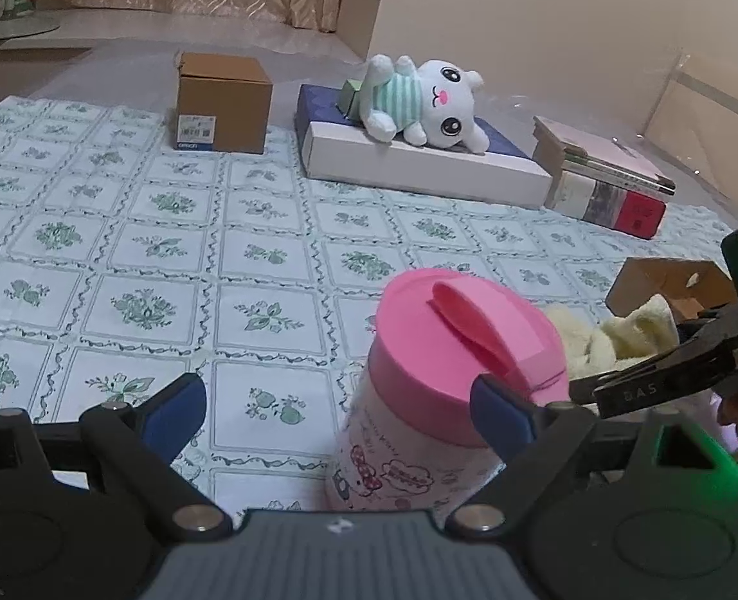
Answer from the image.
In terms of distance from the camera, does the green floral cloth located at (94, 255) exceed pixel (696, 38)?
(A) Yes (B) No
(B)
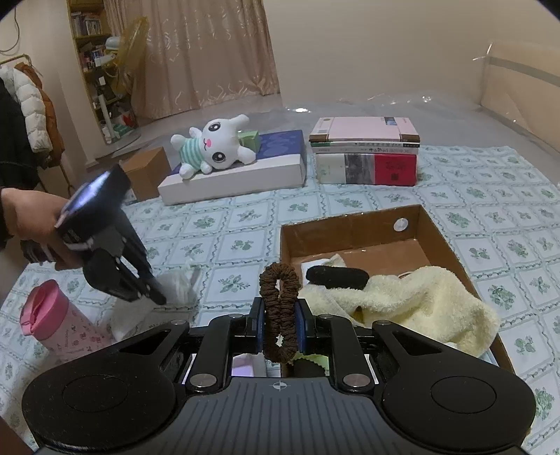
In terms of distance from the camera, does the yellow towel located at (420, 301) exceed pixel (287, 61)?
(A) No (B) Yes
(A)
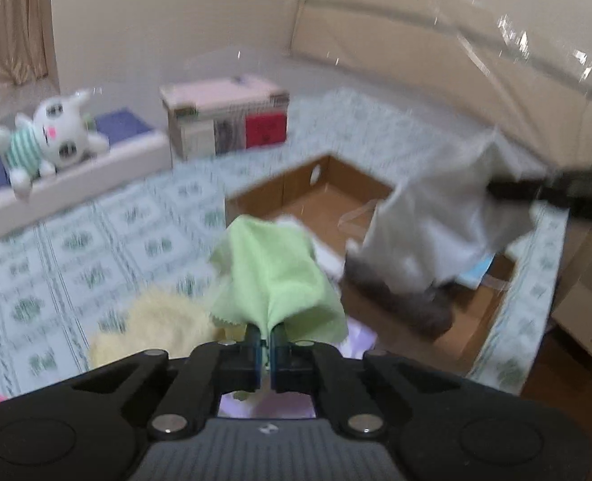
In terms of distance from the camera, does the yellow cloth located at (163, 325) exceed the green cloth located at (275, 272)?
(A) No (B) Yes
(B)
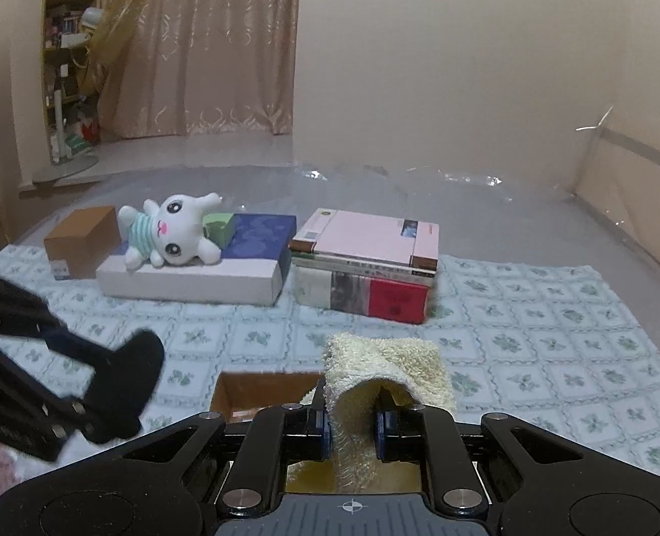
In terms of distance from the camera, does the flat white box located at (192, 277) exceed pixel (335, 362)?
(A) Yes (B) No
(A)
